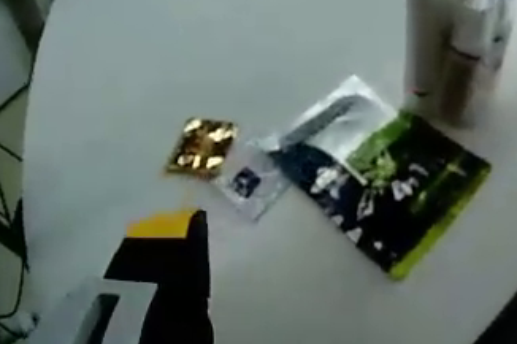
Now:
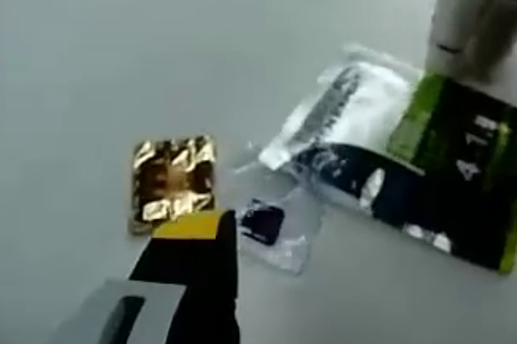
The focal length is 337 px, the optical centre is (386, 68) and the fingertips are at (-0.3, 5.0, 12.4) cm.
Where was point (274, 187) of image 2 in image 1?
[262, 164]
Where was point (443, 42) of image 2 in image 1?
[410, 85]
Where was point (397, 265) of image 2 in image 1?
[319, 242]
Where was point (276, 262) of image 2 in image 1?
[242, 208]
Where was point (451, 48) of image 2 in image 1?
[416, 92]
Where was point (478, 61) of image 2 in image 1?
[441, 107]
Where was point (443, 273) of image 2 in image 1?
[350, 261]
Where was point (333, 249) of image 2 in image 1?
[284, 214]
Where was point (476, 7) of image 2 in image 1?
[429, 59]
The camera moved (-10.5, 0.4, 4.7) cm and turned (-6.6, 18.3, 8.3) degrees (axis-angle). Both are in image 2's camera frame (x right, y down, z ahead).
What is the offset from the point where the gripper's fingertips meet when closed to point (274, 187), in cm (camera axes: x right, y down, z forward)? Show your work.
In image 1: (262, 164)
Lens distortion: significant, but it mostly cancels in the depth
Corrected for the turn = (262, 164) rotated by (6.6, -18.3, -8.3) degrees = (142, 165)
Shift in x = 142 - 274 = -132 px
Pixels from centre = 142 - 386 = -244 px
Depth = (focal length · move right - pixels from centre · move ahead) / shift = (337 · (-10.5) - (-244) · 4.7) / (-132) = (-3538.5 - (-1146.8)) / (-132) = -2391.7 / (-132) = 18.1 cm
Right of the camera ≈ -6.6 cm
Down from the camera ≈ 7.0 cm
From the fingertips = (right, down, depth) - fingertips = (-6.6, 7.0, 18.1) - (-0.3, 5.0, 12.4) = (-6.3, 2.0, 5.7) cm
Would closing now pinch that exact spot? no
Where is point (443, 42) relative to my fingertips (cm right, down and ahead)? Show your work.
In image 1: (410, 85)
Lens distortion: small
Corrected for the turn = (410, 85) rotated by (6.6, -18.3, -8.3) degrees = (300, 50)
Shift in x = 300 - 443 = -143 px
Pixels from centre = 300 - 386 = -86 px
Depth = (focal length · move right - pixels from centre · move ahead) / shift = (337 · (-10.5) - (-86) · 4.7) / (-143) = (-3538.5 - (-404.2)) / (-143) = -3134.3 / (-143) = 21.9 cm
Right of the camera = (x - centre x) · depth / focal length = (443 - 386) · 21.9 / 337 = 3.7 cm
Down from the camera = (y - centre y) · depth / focal length = (42 - 68) · 21.9 / 337 = -1.7 cm
From the fingertips = (right, down, depth) - fingertips = (3.7, -1.7, 21.9) - (-0.3, 5.0, 12.4) = (4.0, -6.7, 9.5) cm
Would closing now pinch that exact spot? no
